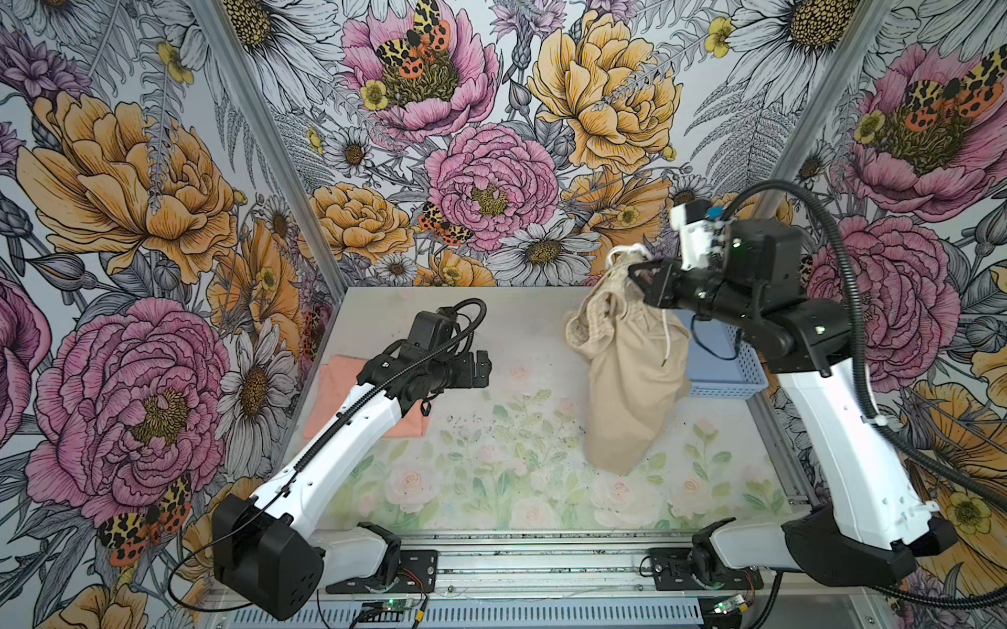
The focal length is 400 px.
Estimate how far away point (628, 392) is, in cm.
73.9
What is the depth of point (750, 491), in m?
0.864
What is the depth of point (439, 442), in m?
0.923
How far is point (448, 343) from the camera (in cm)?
54.0
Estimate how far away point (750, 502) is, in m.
0.841
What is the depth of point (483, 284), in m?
1.272
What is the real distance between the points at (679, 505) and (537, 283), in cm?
72.8
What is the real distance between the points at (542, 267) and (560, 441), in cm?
53.6
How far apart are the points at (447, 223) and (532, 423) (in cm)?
57.8
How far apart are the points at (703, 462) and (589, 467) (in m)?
0.256
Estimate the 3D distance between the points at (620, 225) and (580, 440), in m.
0.590
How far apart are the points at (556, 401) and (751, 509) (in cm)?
47.0
